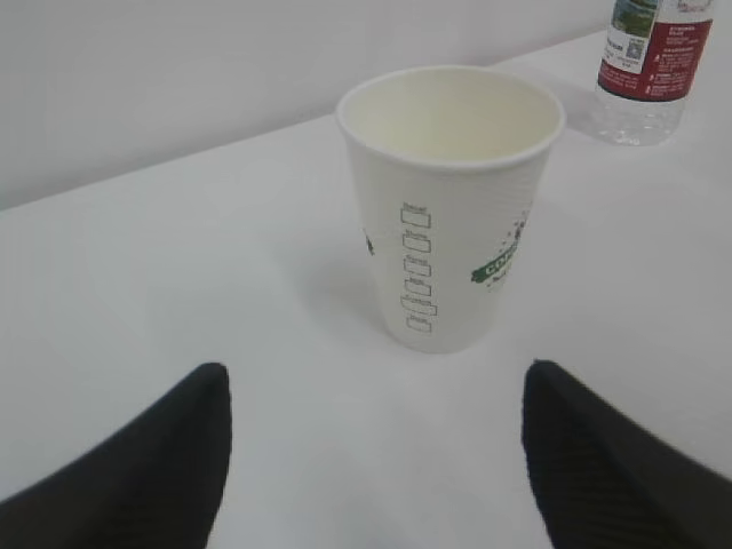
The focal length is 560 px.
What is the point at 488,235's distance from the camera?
0.22 meters

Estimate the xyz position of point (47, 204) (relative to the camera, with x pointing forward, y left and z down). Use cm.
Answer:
(39.6, 22.2, -3.6)

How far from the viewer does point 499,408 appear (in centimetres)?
25.3

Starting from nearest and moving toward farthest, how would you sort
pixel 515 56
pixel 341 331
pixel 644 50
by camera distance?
pixel 341 331 → pixel 644 50 → pixel 515 56

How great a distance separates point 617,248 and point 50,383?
12.32 inches

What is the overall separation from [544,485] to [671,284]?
0.25 m

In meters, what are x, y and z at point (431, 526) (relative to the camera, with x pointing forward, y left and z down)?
(0.214, -0.025, 0.102)

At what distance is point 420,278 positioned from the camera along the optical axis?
239 mm

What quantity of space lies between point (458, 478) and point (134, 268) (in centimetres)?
22.4

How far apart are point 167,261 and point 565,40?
49.3 centimetres

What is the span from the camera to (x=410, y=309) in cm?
25.9

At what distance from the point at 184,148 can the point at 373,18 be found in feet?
0.63

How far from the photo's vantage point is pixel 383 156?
198 millimetres

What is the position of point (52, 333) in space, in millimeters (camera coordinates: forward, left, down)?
(299, 165, 41)

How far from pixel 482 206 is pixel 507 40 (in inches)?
16.87

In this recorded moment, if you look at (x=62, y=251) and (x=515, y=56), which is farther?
(x=515, y=56)

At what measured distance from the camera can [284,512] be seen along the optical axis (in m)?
0.22

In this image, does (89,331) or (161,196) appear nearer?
(89,331)

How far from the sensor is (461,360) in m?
0.27

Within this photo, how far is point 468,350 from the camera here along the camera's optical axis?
279 mm

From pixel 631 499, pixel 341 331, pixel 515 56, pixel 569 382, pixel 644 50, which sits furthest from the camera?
pixel 515 56

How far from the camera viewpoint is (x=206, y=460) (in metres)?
0.10

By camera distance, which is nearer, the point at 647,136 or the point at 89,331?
the point at 89,331
